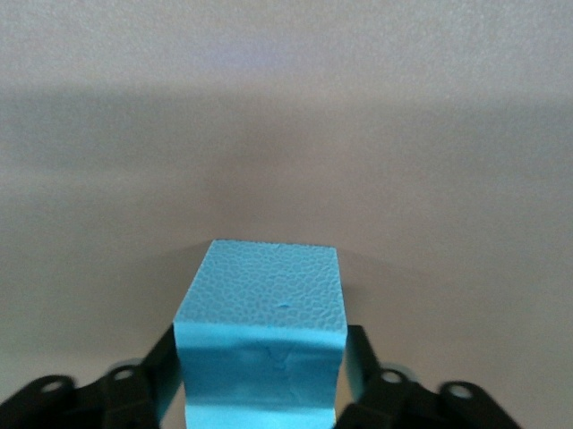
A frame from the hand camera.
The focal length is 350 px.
<question>In this picture, how far from the camera is the point at <89, 161>?</question>
<answer>The range from the camera to the point at <89, 161> is 15.1 cm.</answer>
<question>quick check: the point at <277, 366> or the point at <93, 319> closer to cam?</question>
<answer>When the point at <277, 366> and the point at <93, 319> are compared by distance to the camera, the closer is the point at <277, 366>.</answer>
<question>How far away from the viewer does the point at <232, 178> sit?</question>
<answer>Judging by eye, the point at <232, 178> is 15.2 cm from the camera.</answer>
<question>Work out how far the point at <483, 264> is from the camera's viewpoint.</question>
<answer>The distance from the camera to the point at <483, 264> comes out to 16.4 cm.</answer>
<question>Give me the depth of the point at <548, 157>.</question>
<answer>The depth of the point at <548, 157> is 14.3 cm.</answer>
<question>distance from camera to the point at <397, 377>?</question>
<answer>From the lens, the point at <397, 377> is about 11.1 cm away.</answer>
<question>distance between the point at <232, 178> and the point at <483, 264>?</question>
<answer>Measured point to point, the point at <232, 178> and the point at <483, 264> are 12.5 cm apart.</answer>
